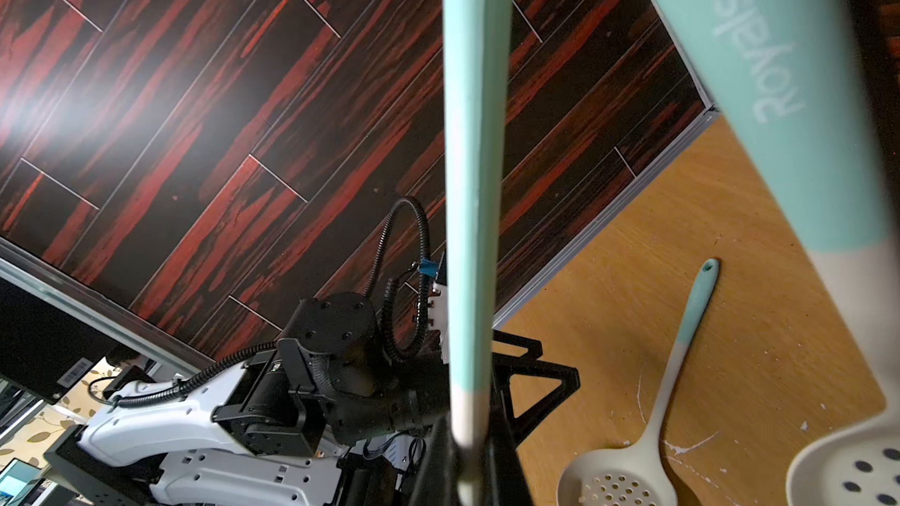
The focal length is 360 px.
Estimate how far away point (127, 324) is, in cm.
62.4
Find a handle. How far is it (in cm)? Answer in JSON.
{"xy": [705, 282], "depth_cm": 41.1}
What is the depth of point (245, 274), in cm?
64.6
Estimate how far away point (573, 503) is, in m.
0.34
